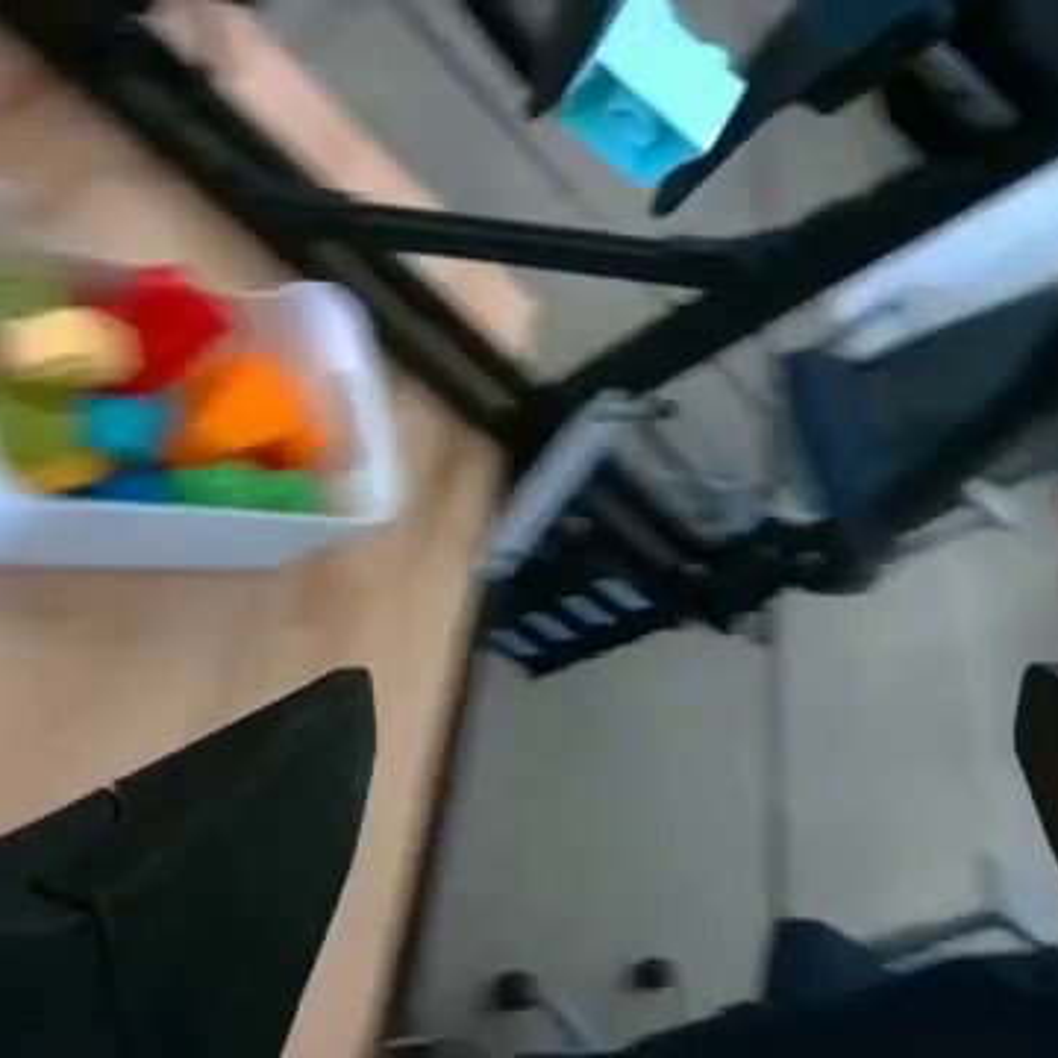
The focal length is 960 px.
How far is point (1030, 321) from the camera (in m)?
2.42
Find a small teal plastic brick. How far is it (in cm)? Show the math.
Pixel: (656, 89)
Edges: (598, 53), (715, 138)
Span in pixels = sqrt((715 - 598)**2 + (138 - 53)**2) = 145 px
Actual span ~ 3.0 cm
Depth = focal length * actual span / span in pixels = 960 * 3.0 / 145 = 19.9 cm
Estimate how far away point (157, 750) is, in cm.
41.8
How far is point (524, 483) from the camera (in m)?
0.68
